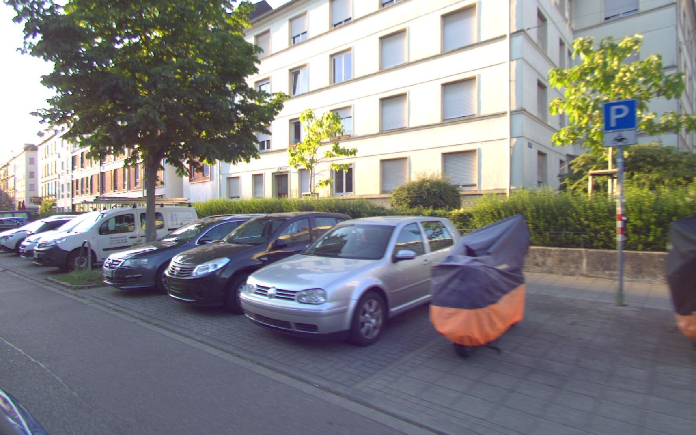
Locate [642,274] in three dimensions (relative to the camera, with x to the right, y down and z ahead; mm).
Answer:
(5583, 1059, 7846)

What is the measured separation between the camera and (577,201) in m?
8.73

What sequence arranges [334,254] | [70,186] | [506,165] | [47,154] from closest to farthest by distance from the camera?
1. [334,254]
2. [506,165]
3. [70,186]
4. [47,154]

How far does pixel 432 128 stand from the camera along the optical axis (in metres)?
18.4

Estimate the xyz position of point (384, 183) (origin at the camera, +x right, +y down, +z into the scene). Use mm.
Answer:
(1807, -1679, 20277)

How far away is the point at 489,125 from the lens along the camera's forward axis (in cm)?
1668

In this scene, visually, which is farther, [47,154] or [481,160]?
[47,154]

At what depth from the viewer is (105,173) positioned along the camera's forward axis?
48319 mm

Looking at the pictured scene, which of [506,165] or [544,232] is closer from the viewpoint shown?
[544,232]

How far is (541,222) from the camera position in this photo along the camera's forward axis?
908cm

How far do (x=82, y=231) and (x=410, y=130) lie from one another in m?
13.7

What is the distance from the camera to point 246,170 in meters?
27.3

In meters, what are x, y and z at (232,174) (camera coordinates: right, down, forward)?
(-8.20, -2.98, 28.43)

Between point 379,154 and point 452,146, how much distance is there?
3.90m

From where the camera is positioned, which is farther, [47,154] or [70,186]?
[47,154]

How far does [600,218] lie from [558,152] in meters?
13.3

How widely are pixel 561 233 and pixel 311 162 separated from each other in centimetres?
1273

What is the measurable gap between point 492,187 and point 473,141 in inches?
82.8

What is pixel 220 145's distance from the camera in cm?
1010

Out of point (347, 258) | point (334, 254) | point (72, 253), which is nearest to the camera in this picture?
point (347, 258)

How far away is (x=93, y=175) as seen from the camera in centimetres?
5205

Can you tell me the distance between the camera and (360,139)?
20994mm

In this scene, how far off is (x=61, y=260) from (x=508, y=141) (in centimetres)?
1564
